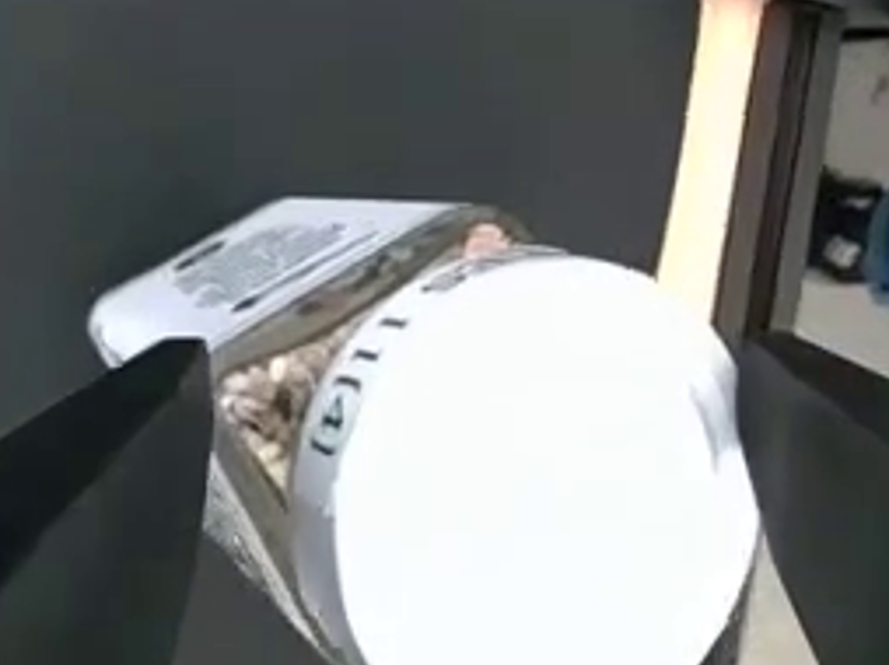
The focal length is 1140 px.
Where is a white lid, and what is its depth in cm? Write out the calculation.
Position in the image: (523, 502)
Edges: (299, 541), (745, 470)
Span in the image = sqrt((745 - 299)^2 + (541 - 470)^2) = 452 px
True span ≈ 3.9 cm
Distance from the camera = focal length * true span / span in the image = 1140 * 3.9 / 452 = 9.8 cm
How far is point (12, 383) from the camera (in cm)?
18.3
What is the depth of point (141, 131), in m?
0.18
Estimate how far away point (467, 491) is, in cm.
9.2
